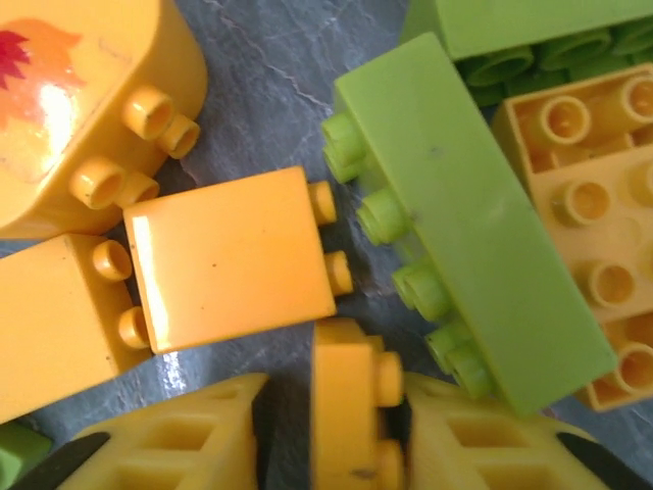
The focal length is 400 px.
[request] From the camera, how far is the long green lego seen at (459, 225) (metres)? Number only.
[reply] 0.065
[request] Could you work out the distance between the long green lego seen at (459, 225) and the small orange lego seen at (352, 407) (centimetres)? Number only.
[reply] 3.5
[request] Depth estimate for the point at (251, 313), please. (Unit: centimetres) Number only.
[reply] 8.0
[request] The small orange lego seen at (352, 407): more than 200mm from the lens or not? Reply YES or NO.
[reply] NO
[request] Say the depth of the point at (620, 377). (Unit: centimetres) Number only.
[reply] 7.7
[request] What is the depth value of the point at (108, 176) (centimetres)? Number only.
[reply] 7.1
